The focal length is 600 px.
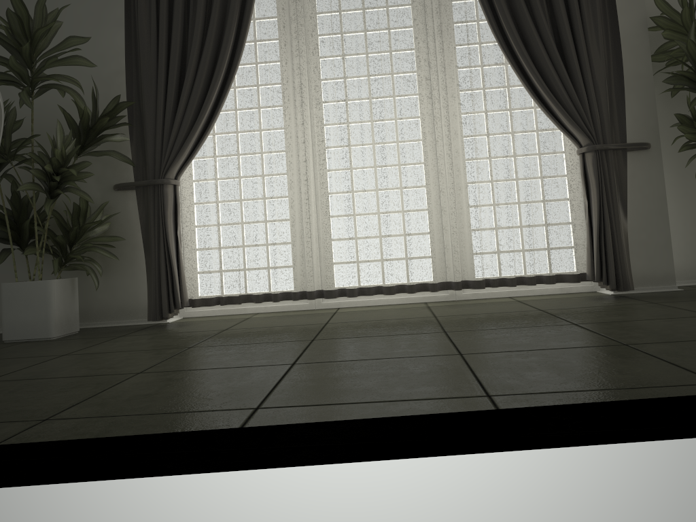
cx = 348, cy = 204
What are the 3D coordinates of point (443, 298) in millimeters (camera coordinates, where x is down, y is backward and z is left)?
(667, -4239, -675)

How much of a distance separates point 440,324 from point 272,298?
4.45ft

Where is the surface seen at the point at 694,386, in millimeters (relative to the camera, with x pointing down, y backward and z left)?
(462, -1521, -878)

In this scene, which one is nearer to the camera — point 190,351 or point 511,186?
point 190,351

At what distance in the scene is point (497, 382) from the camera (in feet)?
5.62

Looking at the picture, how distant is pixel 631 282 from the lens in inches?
147

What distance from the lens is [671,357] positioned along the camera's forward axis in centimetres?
189

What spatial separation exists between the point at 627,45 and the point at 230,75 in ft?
8.75

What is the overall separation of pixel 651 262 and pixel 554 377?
2.61 m

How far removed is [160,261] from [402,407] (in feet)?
8.93

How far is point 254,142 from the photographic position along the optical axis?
4.07 metres

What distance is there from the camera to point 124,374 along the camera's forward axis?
2.25 meters

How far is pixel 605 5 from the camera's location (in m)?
3.91

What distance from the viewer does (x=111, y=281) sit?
4164 mm

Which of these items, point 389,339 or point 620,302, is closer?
point 389,339

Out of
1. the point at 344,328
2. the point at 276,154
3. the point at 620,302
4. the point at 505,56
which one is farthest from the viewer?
the point at 276,154

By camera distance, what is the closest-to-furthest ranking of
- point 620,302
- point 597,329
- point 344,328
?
1. point 597,329
2. point 344,328
3. point 620,302

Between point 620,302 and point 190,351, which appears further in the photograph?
point 620,302

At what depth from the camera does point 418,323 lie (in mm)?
3148

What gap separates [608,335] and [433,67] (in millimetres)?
2297

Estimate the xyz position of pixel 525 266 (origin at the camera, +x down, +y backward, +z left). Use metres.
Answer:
(0.40, -3.92, -1.16)

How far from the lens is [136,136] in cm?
404

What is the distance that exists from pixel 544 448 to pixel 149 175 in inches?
124
